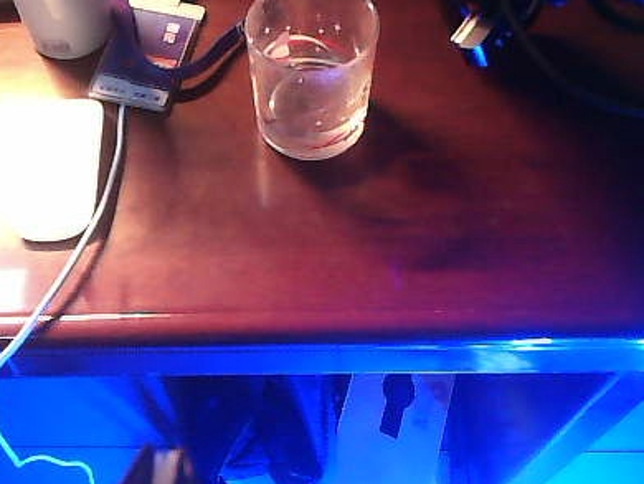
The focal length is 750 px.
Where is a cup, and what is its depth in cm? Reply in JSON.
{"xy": [312, 27], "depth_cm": 48.5}
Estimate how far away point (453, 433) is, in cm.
113.0
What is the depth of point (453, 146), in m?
0.494
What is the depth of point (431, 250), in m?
0.452
